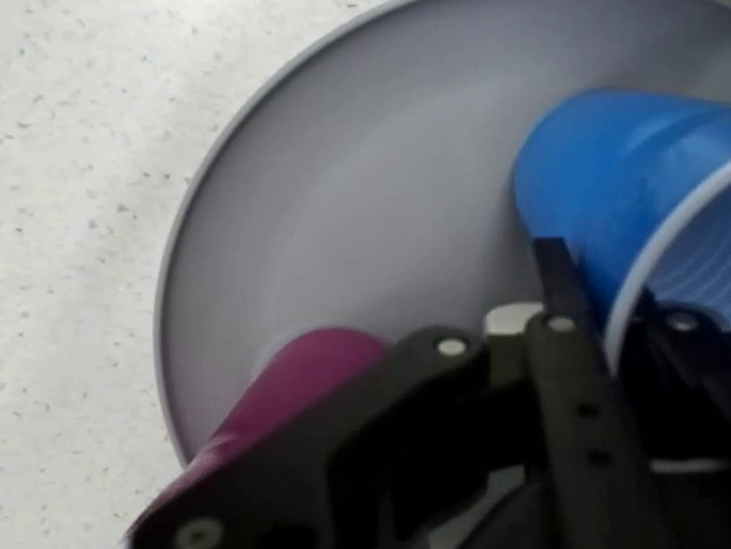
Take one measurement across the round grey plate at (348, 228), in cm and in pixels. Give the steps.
Actual size ≈ 20.6 cm
Edge pixels: (158, 317), (730, 0)
Apparent size = sqrt((730 - 158)^2 + (317 - 0)^2) = 654 px
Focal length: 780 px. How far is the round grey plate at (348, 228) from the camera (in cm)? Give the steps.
Distance from the camera = focal length * actual size / apparent size = 780 * 20.6 / 654 = 24.6 cm
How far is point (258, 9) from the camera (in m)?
0.24
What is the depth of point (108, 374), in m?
0.28
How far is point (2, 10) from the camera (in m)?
0.24
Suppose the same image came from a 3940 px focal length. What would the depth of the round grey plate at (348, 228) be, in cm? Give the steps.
Distance from the camera = focal length * actual size / apparent size = 3940 * 20.6 / 654 = 124.1 cm
